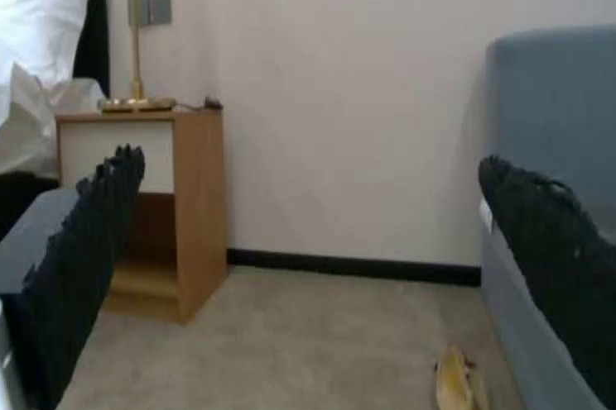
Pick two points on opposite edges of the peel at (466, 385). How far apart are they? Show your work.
Actual size ≈ 10.2 cm
Opposite edges: (435, 391), (484, 382)
Size in pixels = sqrt((484 - 435)^2 + (391 - 382)^2) = 50 px
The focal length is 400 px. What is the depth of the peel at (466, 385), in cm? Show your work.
Distance = focal length * actual size / size in pixels = 400 * 10.2 / 50 = 81.6 cm
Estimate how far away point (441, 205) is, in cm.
125.6
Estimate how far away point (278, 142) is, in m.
1.375
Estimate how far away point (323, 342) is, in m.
1.009
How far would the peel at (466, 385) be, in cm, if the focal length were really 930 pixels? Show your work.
Distance = focal length * actual size / size in pixels = 930 * 10.2 / 50 = 189.7 cm
